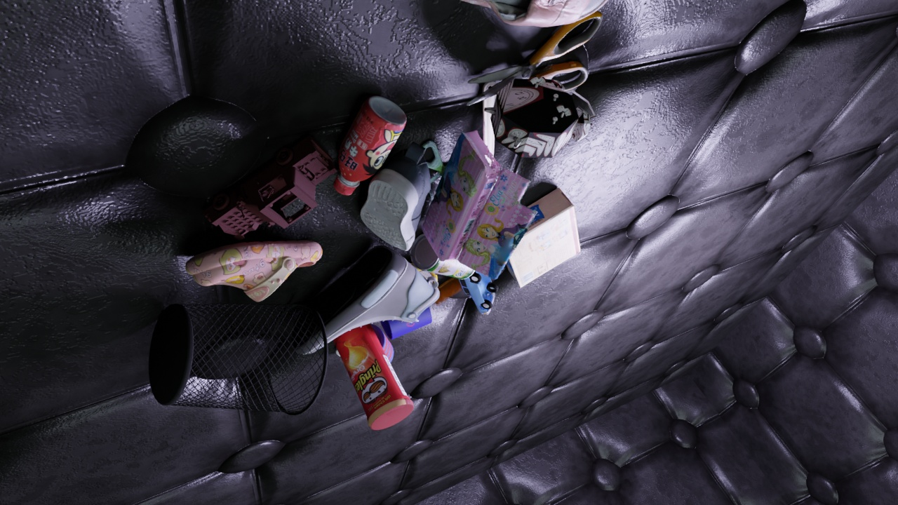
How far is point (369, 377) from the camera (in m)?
1.141
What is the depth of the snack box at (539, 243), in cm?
129.0
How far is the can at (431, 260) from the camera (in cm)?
115.3
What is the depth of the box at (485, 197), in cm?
98.8
